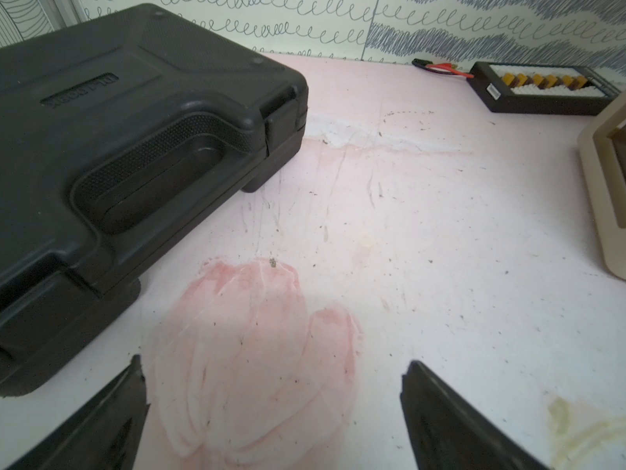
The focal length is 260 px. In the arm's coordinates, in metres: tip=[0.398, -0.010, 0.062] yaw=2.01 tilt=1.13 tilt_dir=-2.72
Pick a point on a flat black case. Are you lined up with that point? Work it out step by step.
Flat black case: pixel (67, 163)
Where the gripper would land if it went straight down: (271, 398)
Error right in the image ≈ -0.101 m
Error up in the image ≈ 0.082 m
Image right, in the arm's axes = (cos(yaw), sin(yaw)) = (cos(2.01), sin(2.01)) = (-0.425, 0.905)
Image up, in the arm's axes = (-sin(yaw), cos(yaw)) = (-0.905, -0.425)
Move = error right × image right + error up × image up = -0.101 × (-0.425, 0.905) + 0.082 × (-0.905, -0.425) = (-0.031, -0.126) m
Goal = tip + move = (0.398, -0.010) + (-0.031, -0.126) = (0.367, -0.136) m
Distance to move = √((-0.031)² + (-0.126)²) = 0.130 m
Lined up (within 0.02 m)? 0.130 ≥ 0.02, so no
